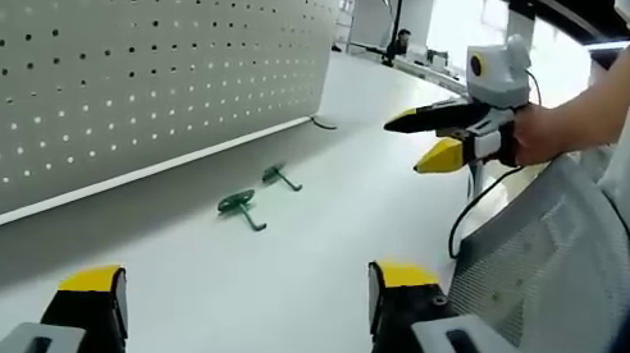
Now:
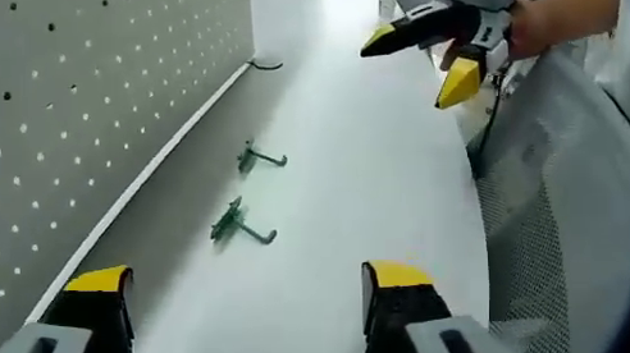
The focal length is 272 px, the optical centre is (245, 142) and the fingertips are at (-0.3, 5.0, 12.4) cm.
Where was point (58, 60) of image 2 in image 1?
[151, 48]
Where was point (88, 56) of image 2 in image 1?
[175, 56]
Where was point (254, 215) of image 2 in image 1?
[257, 211]
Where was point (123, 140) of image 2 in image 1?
[172, 126]
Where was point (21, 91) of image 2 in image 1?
[116, 55]
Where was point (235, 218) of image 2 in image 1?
[241, 204]
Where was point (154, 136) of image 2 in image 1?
[194, 137]
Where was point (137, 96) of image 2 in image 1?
[197, 100]
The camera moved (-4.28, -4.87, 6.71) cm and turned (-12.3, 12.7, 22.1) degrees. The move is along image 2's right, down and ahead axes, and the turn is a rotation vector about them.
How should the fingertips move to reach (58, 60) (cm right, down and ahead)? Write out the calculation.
Match in image 1: (151, 48)
Lens distortion: too large to triangulate
Depth: about 15.3 cm
Right of the camera: about -13.3 cm
Down from the camera: about -5.8 cm
From the fingertips = (right, down, depth) - fingertips = (-13.3, -5.8, 15.3) - (-0.3, 5.0, 12.4) = (-13.0, -10.8, 2.9) cm
Between the fingers? no
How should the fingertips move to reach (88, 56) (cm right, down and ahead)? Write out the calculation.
Match in image 1: (175, 56)
Lens distortion: too large to triangulate
Depth: about 17.8 cm
Right of the camera: about -12.1 cm
Down from the camera: about -6.7 cm
From the fingertips = (right, down, depth) - fingertips = (-12.1, -6.7, 17.8) - (-0.3, 5.0, 12.4) = (-11.8, -11.7, 5.4) cm
Between the fingers? no
